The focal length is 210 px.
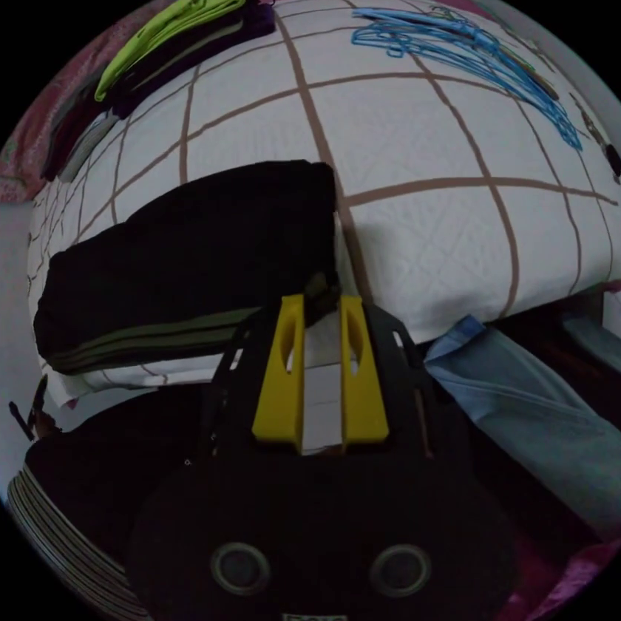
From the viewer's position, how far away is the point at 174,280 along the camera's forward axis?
0.220m

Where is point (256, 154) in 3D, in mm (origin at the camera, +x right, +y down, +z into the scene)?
(-70, -193, 213)

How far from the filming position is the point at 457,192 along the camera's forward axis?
17.5 centimetres

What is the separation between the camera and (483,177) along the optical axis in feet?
0.544

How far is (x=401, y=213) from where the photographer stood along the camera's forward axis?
19.1cm

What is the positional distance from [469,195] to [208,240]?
0.299m

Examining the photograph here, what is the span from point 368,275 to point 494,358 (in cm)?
19.1

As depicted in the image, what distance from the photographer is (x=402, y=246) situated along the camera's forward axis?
7.69 inches

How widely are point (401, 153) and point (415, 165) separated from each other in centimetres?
2.1

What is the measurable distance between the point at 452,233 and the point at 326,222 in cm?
13.6

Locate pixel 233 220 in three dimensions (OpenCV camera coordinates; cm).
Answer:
(-8.2, -9.5, 20.1)

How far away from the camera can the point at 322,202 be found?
0.644ft

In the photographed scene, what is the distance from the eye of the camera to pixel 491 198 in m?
0.167

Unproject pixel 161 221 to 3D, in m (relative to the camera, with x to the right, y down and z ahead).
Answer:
(-0.187, -0.113, 0.208)

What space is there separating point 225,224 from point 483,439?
0.357 metres

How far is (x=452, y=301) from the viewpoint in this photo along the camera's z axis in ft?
0.670

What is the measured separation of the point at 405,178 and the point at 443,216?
5.9 cm

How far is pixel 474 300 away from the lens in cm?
20.0
